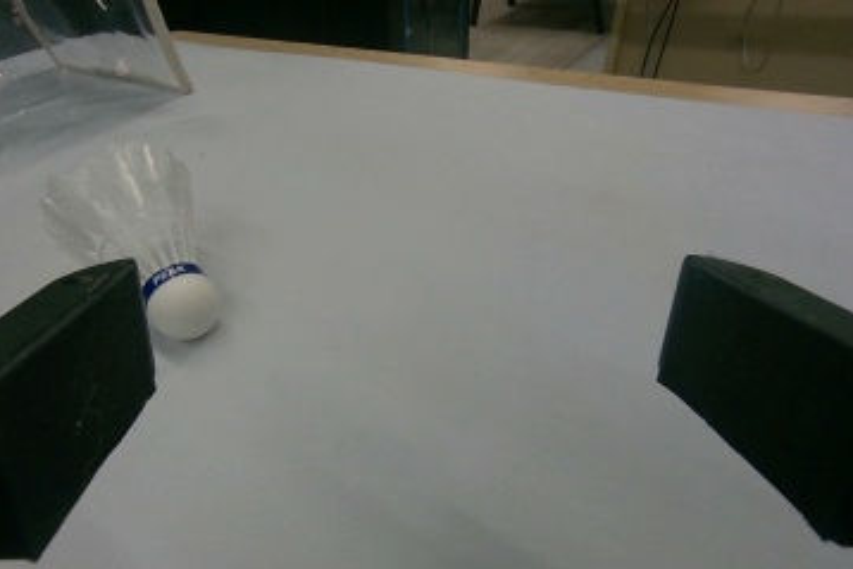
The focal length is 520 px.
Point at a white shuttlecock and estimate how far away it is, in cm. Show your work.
Pixel: (139, 239)
Endpoints: (83, 164), (219, 300)
Apparent span = sqrt((219 - 83)**2 + (300 - 164)**2) = 192 px
True span ~ 7.7 cm
Depth = focal length * true span / apparent span = 520 * 7.7 / 192 = 20.9 cm
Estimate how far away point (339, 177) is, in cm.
29.8
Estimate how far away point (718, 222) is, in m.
0.230
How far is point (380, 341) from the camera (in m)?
0.192
